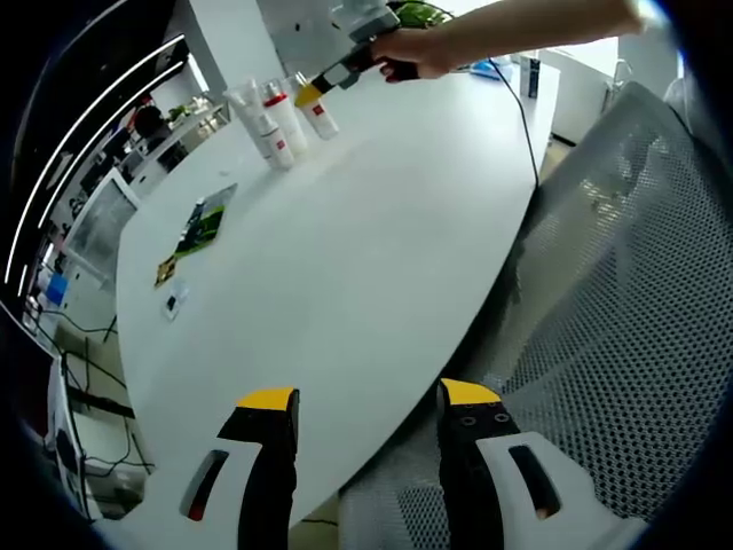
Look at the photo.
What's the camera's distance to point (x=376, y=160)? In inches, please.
I'd estimate 13.5 inches.
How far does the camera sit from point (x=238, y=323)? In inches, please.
Close to 9.6 inches.
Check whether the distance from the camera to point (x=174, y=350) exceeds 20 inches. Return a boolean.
false
